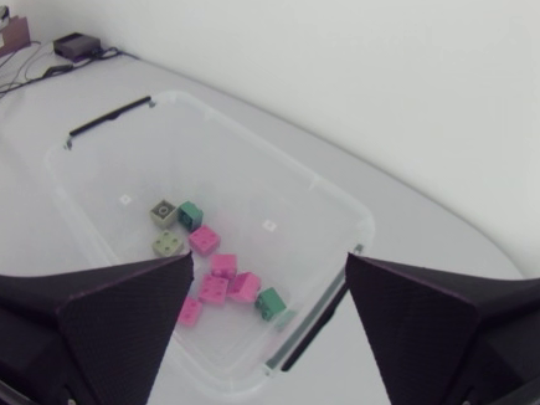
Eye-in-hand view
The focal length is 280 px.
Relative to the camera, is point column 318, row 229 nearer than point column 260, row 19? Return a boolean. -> true
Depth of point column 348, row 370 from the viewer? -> Approximately 30 centimeters.
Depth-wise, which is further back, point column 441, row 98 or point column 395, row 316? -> My answer is point column 441, row 98.
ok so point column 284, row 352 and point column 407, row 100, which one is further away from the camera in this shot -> The farther one is point column 407, row 100.
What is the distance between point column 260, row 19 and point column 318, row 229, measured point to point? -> Close to 47 centimeters.
